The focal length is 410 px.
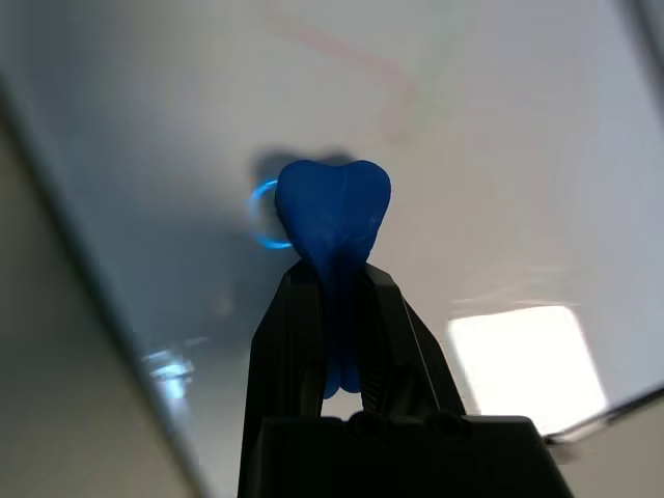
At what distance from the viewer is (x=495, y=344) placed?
0.194m

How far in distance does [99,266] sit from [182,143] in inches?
2.16

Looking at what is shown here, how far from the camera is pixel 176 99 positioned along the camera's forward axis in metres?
0.150

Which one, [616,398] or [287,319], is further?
[616,398]

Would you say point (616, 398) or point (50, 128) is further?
point (616, 398)

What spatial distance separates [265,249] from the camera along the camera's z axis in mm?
163

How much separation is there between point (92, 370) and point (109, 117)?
9.4 cm

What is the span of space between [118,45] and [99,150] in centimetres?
3.8

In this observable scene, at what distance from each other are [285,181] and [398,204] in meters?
0.062

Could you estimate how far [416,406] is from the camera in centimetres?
8.6

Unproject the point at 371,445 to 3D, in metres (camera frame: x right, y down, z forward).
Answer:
(0.007, 0.030, 0.062)

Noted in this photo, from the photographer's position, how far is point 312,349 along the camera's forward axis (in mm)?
91

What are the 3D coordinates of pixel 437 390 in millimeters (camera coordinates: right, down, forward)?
(23, 29, 83)

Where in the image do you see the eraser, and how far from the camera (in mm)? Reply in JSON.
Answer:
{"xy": [332, 213], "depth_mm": 130}

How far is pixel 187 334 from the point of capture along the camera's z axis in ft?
0.524

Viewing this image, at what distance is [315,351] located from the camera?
90mm

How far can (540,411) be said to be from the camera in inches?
8.15

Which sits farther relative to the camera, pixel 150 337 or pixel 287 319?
pixel 150 337
